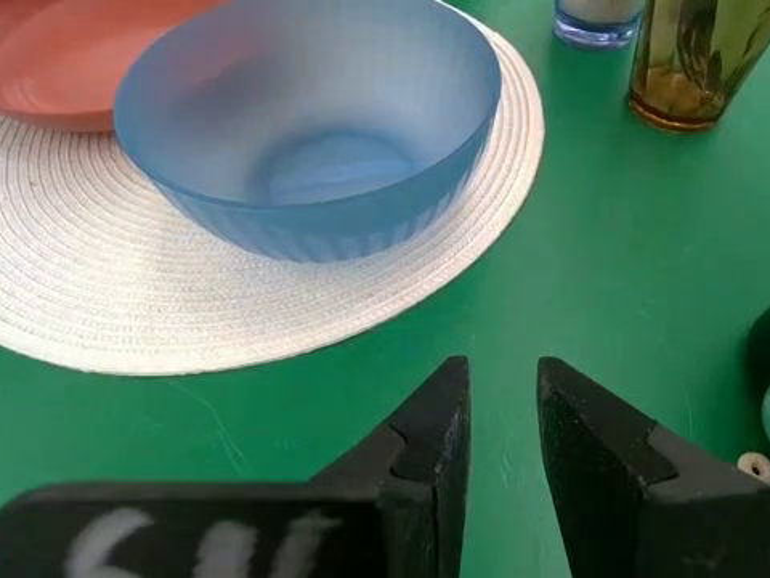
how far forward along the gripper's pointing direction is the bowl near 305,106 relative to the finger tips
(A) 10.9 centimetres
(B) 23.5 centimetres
B
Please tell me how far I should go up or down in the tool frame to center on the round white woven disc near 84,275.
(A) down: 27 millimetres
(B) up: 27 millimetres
A
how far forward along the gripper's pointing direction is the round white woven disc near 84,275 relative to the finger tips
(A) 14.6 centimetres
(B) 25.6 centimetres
A
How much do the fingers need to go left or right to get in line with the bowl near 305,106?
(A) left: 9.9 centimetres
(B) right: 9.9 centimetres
A
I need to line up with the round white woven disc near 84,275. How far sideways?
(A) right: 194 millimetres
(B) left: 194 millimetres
B
